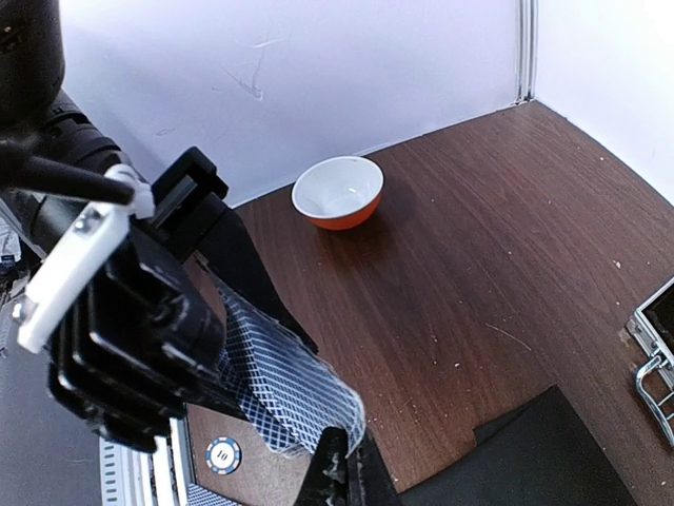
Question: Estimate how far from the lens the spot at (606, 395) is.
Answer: 25.8cm from the camera.

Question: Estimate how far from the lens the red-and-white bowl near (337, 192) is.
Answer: 48.5cm from the camera.

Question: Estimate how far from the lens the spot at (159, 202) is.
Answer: 11.9cm from the camera.

